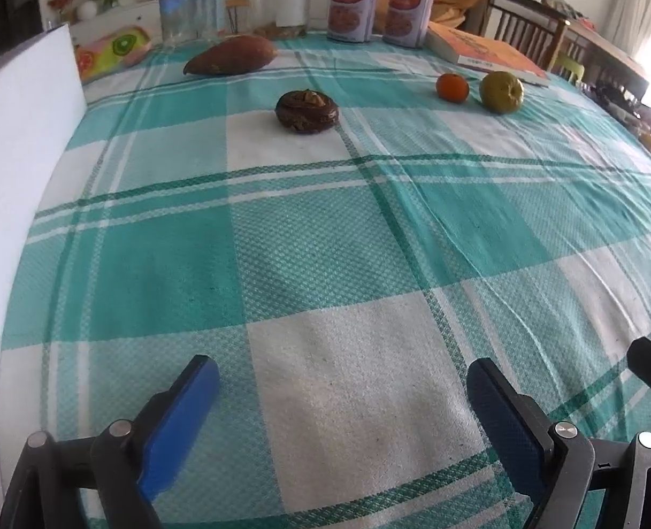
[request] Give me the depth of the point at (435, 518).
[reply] 0.086 metres
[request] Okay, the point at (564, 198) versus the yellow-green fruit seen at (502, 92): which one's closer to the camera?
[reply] The point at (564, 198)
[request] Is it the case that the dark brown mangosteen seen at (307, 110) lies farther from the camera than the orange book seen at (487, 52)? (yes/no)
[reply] No
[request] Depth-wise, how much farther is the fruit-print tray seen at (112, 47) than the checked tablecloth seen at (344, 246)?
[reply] 0.125 metres
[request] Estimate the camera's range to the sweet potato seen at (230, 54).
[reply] 0.263 metres
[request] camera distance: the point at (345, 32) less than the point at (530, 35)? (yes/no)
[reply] Yes
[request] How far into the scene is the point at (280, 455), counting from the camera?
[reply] 0.099 metres
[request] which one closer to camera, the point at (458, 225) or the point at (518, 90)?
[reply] The point at (458, 225)
